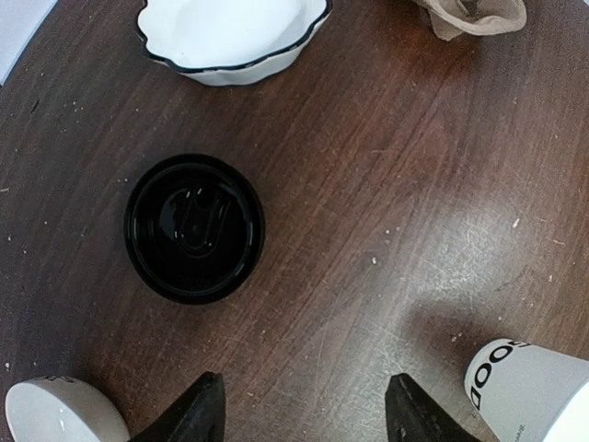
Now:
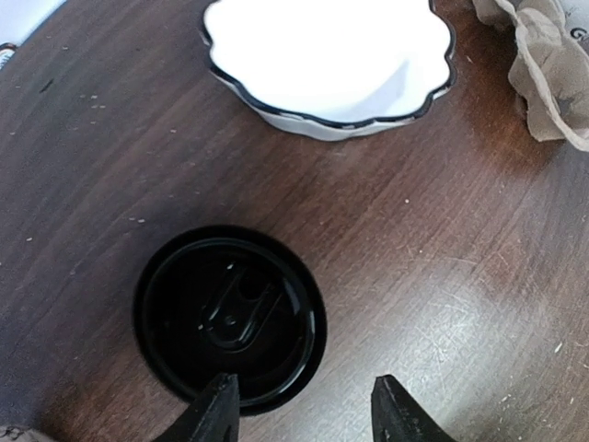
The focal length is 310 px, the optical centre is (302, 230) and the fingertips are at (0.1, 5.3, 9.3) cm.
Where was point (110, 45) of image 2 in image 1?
[77, 62]
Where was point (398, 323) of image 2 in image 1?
[336, 213]
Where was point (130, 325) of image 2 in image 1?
[128, 258]
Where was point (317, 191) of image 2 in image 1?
[249, 122]
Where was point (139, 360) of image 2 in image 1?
[141, 288]
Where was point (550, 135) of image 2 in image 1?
[453, 33]
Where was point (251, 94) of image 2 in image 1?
[177, 64]
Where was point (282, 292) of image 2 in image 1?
[229, 198]
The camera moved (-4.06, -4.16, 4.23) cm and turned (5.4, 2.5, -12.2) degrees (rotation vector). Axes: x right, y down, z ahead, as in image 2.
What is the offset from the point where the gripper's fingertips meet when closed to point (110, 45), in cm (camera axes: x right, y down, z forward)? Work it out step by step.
In image 1: (77, 62)
Lens distortion: too large to triangulate
Depth ≈ 17.3 cm
Right of the camera ≈ -14.3 cm
Down from the camera ≈ -13.8 cm
From the fingertips = (right, down, depth) − fingertips = (-14.3, -13.8, 17.3) − (0.1, 5.3, 9.3) = (-14.4, -19.1, 8.0) cm
Would the fingertips close on that exact spot? no
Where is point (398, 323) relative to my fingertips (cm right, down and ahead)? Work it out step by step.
In image 1: (336, 213)
Lens distortion: small
Without the rotation = (336, 213) rotated by (-5.4, -2.5, 12.2) degrees = (322, 248)
Shift in x = 322 − 398 = -76 px
Pixels from centre = 322 − 302 = 20 px
Depth = (focal length × move right − pixels from centre × move ahead) / shift = (310 × (-4.06) − 20 × 4.23) / (-76) = (-1258.6 − 84.6) / (-76) = -1343.2 / (-76) = 17.7 cm
Right of the camera ≈ 5.8 cm
Down from the camera ≈ 5.7 cm
From the fingertips = (right, down, depth) − fingertips = (5.8, 5.7, 17.7) − (0.1, 5.3, 9.3) = (5.7, 0.4, 8.4) cm
Would the fingertips close on that exact spot? no
